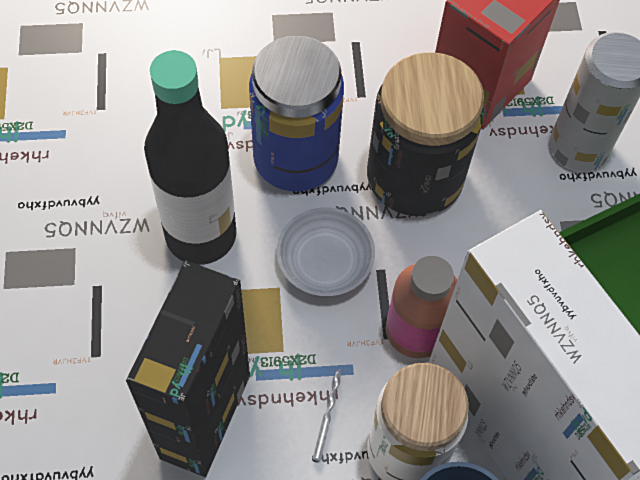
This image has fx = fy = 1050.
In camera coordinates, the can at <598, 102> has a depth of 81.7 centimeters.
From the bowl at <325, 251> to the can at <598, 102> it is 24.8 centimeters.
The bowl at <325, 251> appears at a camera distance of 86.7 centimeters.
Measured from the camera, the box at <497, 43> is 82.6 centimeters away.
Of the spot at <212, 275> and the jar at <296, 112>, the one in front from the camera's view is the spot at <212, 275>.
